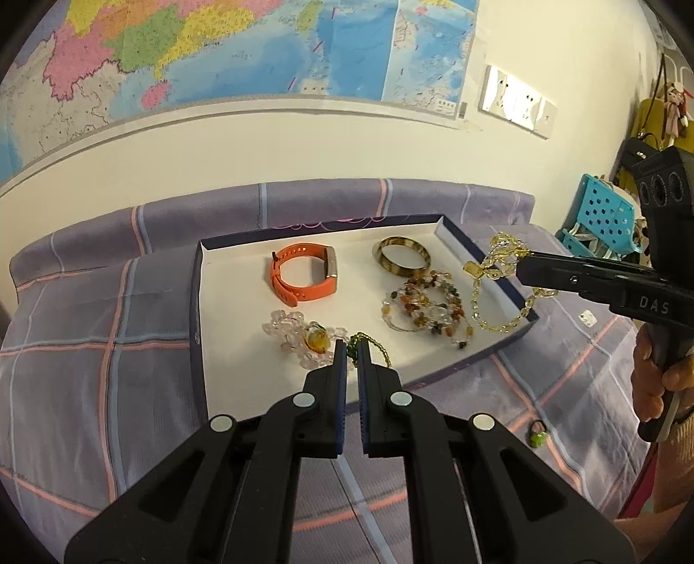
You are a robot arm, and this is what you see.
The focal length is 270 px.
I'd like the distance from the camera to the tray located at (198, 303). I need it in inches.
7.6

What's the z-distance of the spot at pixel (221, 222) from the camera? I need it in inches.
11.7

Which lies at a shorter distance from the camera: the spot at pixel (260, 292) or the spot at pixel (335, 173)?
spot at pixel (260, 292)

Give me the direct distance from the spot at pixel (383, 296) to the tray located at (198, 303). I need it in inches.
6.6

What's the camera depth reading for the spot at pixel (518, 422)? I need it in inches.
6.6

Is the spot at pixel (453, 382) in excess of 10 inches from the lens? Answer yes or no.
no

What is the true 3D distance from the spot at pixel (260, 292) to the spot at pixel (518, 422)? I need it in inches.
10.1

